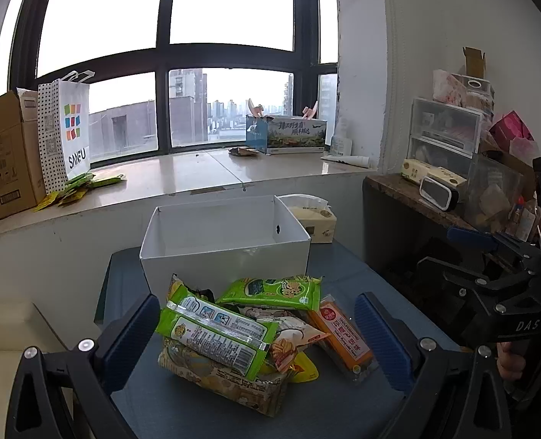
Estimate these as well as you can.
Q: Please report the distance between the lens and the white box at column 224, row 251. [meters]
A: About 0.36 meters.
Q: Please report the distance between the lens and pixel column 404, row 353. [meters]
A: About 0.06 meters.
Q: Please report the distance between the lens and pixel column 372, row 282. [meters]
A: About 0.47 meters.
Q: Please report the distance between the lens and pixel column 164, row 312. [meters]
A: About 0.28 meters.
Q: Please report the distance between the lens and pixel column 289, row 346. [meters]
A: About 0.25 meters.
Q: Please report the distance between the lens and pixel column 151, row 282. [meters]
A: About 0.35 meters.
